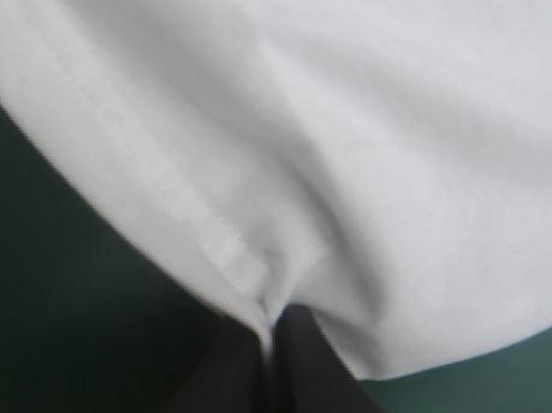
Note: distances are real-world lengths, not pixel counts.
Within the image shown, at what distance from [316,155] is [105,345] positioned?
0.057m

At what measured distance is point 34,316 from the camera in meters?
0.118

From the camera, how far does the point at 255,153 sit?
0.368 ft

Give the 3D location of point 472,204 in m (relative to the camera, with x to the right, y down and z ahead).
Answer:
(0.039, 0.000, 0.120)

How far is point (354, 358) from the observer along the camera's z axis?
123 mm

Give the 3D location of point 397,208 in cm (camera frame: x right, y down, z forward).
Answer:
(2.3, 0.0, 11.4)

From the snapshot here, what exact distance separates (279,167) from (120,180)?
0.098ft

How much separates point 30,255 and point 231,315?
0.041 metres

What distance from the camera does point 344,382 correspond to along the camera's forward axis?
89 mm

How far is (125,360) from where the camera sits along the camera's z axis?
120 mm

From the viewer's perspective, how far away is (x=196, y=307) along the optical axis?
120mm

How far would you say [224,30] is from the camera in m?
0.103

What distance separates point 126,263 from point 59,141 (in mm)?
27

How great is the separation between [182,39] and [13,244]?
0.052 m

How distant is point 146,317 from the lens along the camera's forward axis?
11.9cm

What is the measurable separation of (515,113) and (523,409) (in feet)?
0.212

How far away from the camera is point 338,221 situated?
11.4cm

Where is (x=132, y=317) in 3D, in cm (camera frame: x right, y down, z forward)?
(-2.9, 2.2, 11.9)
